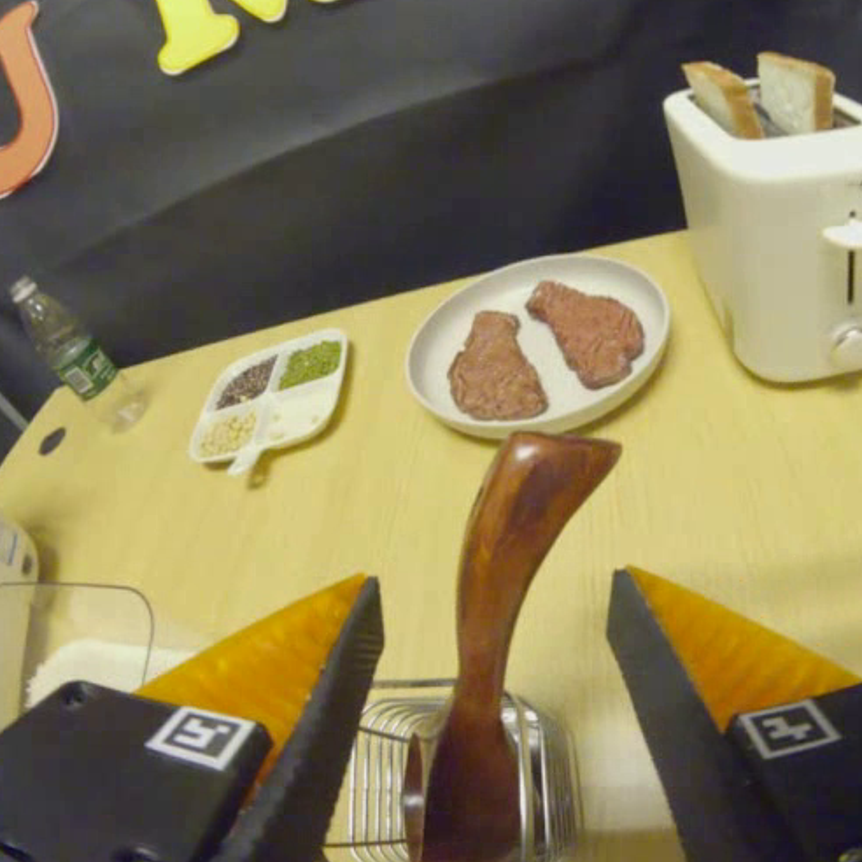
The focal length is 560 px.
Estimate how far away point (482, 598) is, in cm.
12.5
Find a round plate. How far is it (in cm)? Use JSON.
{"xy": [500, 293], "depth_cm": 47.9}
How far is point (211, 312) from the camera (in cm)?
69.9
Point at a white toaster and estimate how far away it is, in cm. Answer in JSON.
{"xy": [803, 205], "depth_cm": 22.8}
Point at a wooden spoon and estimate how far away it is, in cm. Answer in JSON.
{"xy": [459, 770], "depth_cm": 11.6}
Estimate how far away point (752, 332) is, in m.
0.299
